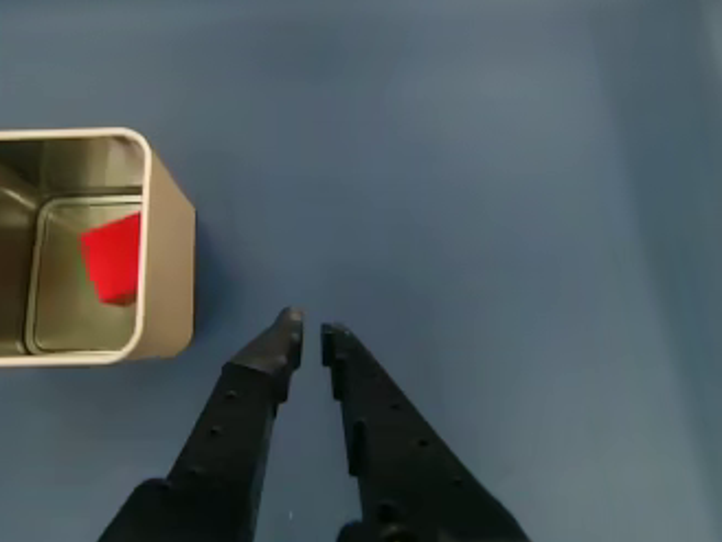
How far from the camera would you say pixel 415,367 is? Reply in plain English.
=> 23.6cm or so.
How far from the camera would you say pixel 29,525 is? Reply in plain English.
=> 21.0cm or so.
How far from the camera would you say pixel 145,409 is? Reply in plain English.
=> 22.2cm or so.
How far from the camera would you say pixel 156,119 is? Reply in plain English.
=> 23.7cm or so.
